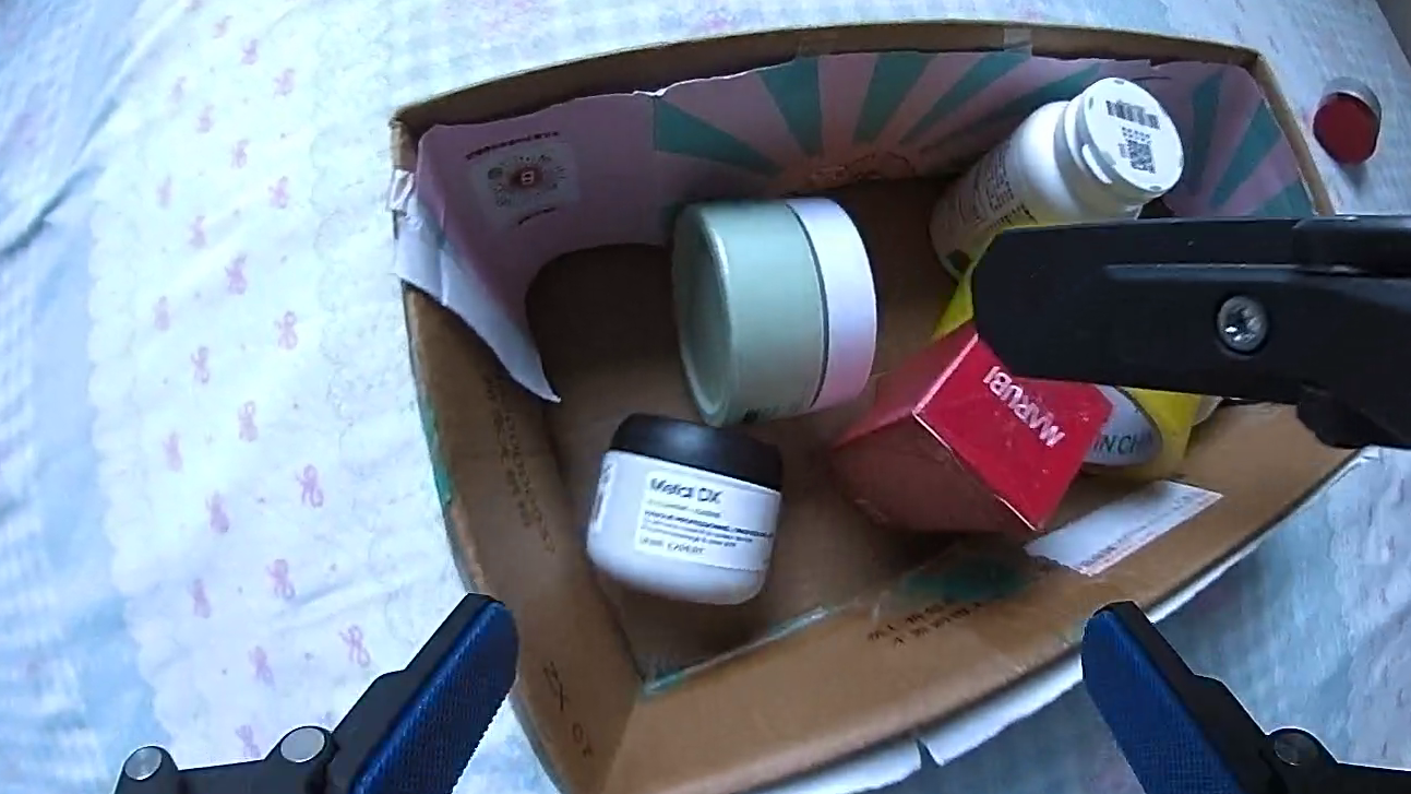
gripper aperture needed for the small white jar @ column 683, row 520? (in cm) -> Approx. 4.8 centimeters
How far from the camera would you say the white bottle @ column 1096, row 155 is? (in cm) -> Approx. 16.1 centimeters
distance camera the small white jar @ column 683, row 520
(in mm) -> Approx. 168 millimeters
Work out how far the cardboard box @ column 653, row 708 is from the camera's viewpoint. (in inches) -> Approx. 6.9 inches
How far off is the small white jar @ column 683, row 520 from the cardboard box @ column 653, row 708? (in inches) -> Approx. 2.3 inches
